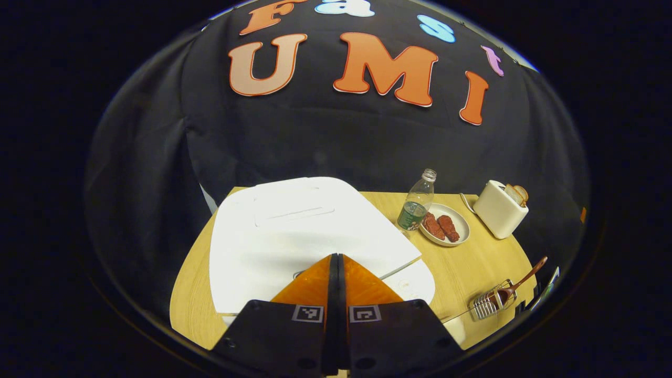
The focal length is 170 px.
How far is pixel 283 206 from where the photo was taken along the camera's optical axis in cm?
22.9

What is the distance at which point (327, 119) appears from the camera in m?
0.506

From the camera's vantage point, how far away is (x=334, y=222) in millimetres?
207

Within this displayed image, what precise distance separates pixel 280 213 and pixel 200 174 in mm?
759

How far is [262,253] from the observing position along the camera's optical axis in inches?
6.37

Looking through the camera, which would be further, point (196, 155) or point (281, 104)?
point (196, 155)

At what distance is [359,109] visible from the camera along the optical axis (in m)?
0.482

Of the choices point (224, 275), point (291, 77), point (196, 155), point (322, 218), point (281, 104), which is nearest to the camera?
point (224, 275)

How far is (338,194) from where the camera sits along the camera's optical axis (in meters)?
0.253

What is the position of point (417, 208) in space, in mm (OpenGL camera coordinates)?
(171, -40, -327)

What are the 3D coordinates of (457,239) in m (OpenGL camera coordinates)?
(0.354, -0.159, -0.385)

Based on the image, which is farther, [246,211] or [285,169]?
[285,169]

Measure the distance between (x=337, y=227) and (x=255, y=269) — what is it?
0.110m

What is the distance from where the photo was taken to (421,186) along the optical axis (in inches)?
12.20

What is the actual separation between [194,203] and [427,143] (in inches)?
43.67

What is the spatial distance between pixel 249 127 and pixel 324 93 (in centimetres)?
31.1

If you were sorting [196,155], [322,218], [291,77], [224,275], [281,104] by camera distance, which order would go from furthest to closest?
1. [196,155]
2. [281,104]
3. [291,77]
4. [322,218]
5. [224,275]

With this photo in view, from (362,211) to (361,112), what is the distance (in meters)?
0.421

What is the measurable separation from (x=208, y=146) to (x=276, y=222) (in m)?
0.690

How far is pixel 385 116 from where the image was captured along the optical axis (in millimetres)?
495

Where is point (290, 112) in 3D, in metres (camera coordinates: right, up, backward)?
(-0.155, 0.301, -0.488)

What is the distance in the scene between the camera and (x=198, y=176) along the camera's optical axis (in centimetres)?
64.0

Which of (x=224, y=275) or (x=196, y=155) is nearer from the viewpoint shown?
(x=224, y=275)
